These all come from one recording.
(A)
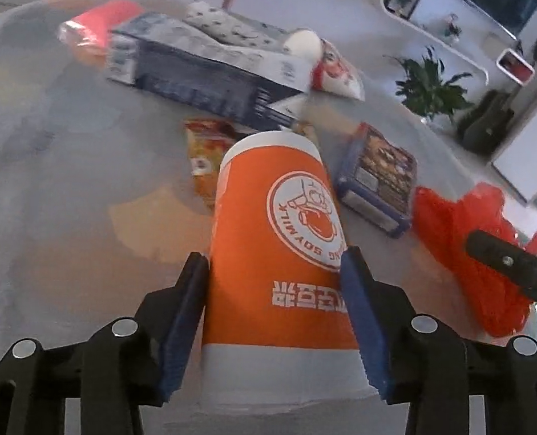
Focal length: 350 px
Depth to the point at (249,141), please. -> The camera is 14.9 cm from the point at (249,141).
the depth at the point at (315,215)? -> 12.5 cm or so.
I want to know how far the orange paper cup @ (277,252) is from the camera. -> About 11.2 cm.
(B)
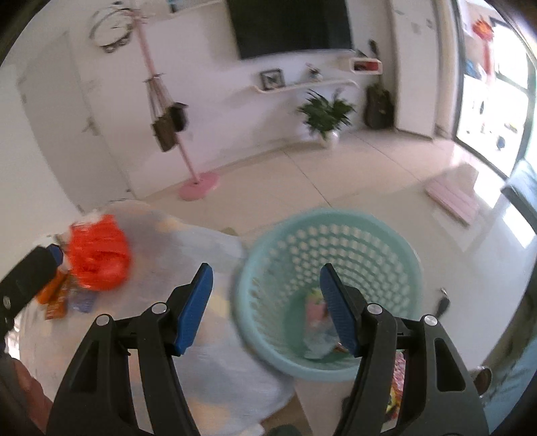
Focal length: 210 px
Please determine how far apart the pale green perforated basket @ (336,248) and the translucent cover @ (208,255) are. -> I get 23.5 cm.
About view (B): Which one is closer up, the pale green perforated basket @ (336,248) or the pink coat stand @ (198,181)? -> The pale green perforated basket, by the look of it.
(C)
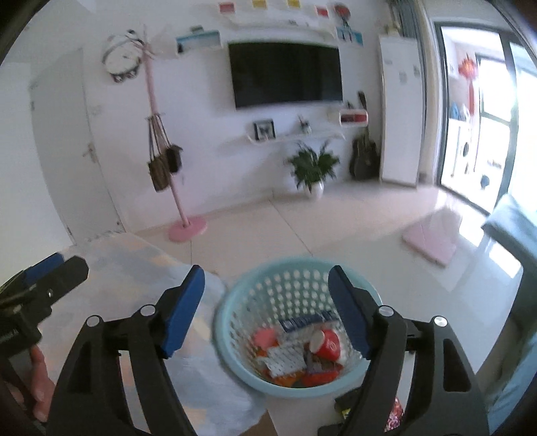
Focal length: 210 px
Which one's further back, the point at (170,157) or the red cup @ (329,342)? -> The point at (170,157) sits farther back.
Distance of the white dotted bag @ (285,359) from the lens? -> The white dotted bag @ (285,359) sits about 32.8 cm away.
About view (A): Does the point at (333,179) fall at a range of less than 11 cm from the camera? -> no
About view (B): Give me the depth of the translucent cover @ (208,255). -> 26.0 cm, roughly.
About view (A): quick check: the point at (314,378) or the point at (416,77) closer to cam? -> That would be the point at (314,378).
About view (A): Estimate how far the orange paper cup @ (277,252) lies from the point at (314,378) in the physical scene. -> I get 4.2 cm.
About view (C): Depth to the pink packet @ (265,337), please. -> Looks like 37.4 cm.
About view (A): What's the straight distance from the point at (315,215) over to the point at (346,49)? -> Straight line: 192.2 cm.
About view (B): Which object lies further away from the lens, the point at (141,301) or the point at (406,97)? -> The more distant is the point at (406,97).
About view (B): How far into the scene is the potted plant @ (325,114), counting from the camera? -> I'd estimate 145.6 cm.
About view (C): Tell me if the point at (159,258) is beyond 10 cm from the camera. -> yes
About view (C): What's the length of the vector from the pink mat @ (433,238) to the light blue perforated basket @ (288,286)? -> I'd say 73.1 cm.
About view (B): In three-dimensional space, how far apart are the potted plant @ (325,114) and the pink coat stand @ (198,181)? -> roughly 118.7 cm
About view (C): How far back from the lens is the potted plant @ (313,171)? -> 171.2 cm from the camera.
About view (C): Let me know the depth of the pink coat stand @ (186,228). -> Maybe 168.8 cm.
